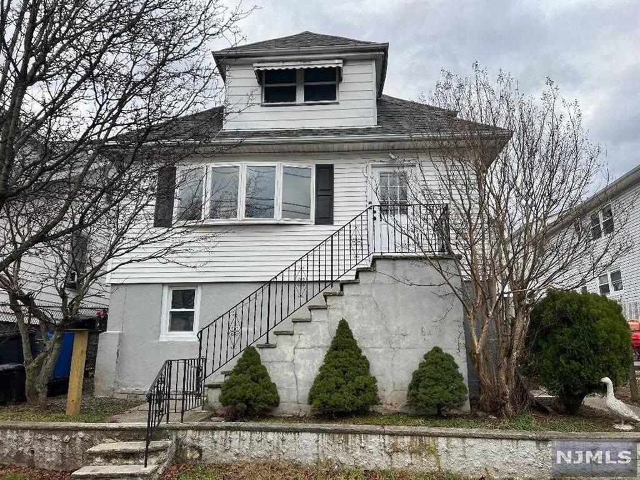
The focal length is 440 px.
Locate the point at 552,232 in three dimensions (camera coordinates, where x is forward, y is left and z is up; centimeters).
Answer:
(693, -364, 12)

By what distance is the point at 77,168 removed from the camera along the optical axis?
583 centimetres

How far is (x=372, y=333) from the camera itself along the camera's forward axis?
707 cm

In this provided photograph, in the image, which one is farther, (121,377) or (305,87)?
(305,87)

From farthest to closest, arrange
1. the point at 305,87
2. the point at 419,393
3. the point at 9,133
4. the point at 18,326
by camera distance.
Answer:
the point at 305,87, the point at 18,326, the point at 419,393, the point at 9,133

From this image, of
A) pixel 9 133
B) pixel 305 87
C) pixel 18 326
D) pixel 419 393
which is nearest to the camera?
pixel 9 133

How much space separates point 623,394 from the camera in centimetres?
809

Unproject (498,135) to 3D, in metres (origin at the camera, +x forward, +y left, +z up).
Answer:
(6.84, -2.75, 1.61)

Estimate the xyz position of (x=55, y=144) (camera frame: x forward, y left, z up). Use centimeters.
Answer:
(512, 305, 110)

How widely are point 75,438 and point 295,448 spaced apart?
2868 mm

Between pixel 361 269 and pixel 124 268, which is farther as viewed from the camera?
pixel 124 268

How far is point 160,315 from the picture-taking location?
9.39 metres

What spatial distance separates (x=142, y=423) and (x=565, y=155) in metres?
7.21

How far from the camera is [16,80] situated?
474 centimetres

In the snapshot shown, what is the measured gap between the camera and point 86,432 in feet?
18.8

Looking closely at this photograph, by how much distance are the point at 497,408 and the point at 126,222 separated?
6894mm

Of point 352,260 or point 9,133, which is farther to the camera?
point 352,260

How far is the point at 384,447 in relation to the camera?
5.44 meters

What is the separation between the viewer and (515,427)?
5.67 meters

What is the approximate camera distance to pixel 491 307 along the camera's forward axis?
21.3ft

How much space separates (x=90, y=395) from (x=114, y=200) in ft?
18.2

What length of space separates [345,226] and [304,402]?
3289 millimetres

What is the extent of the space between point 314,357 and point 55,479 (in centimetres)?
368
